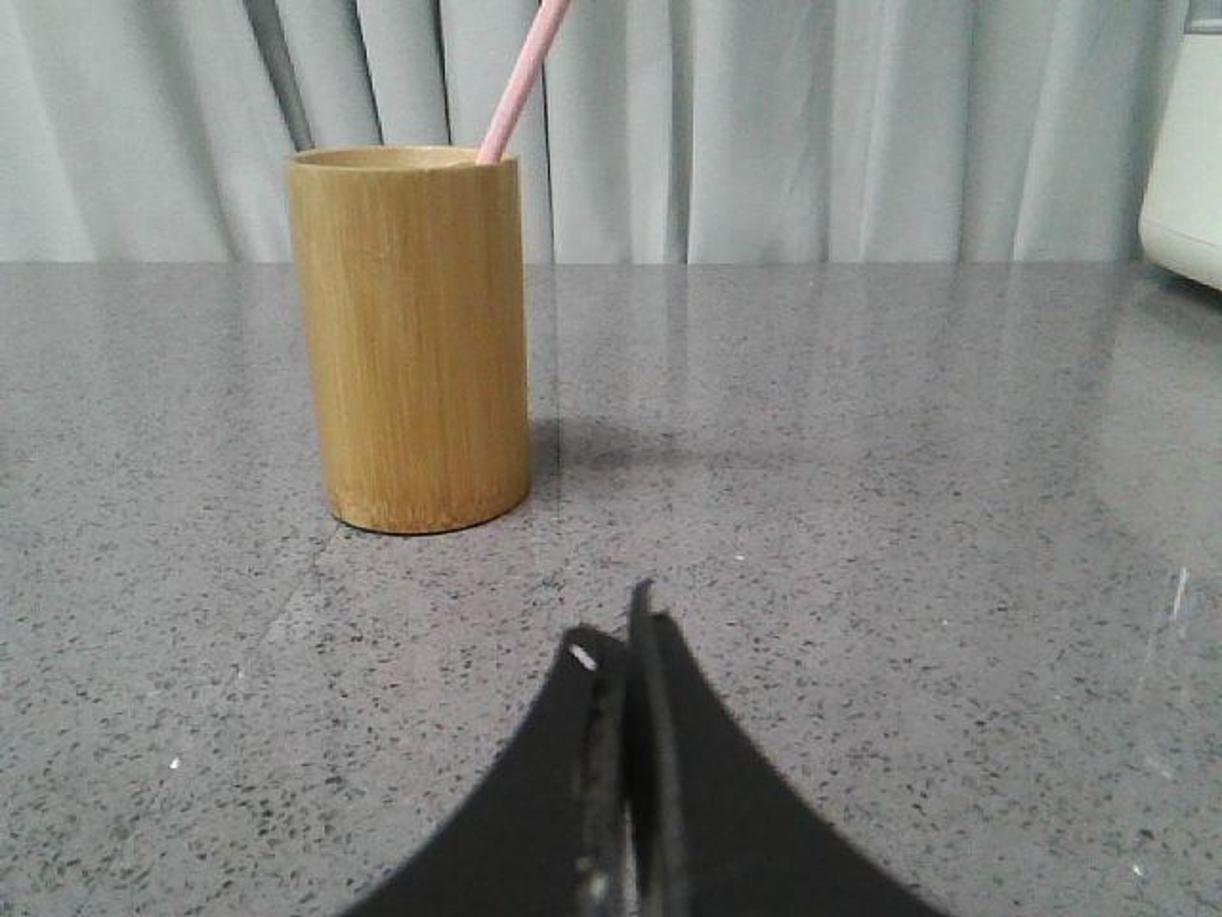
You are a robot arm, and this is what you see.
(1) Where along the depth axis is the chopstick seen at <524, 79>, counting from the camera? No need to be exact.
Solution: 31 centimeters.
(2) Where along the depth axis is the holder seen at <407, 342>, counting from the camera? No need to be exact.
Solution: 32 centimeters.
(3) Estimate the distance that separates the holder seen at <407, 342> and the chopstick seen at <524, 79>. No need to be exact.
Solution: 9 centimeters.
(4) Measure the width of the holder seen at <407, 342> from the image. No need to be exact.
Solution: 8 centimeters.
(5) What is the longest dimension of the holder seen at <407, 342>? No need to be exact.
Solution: 15 centimeters.
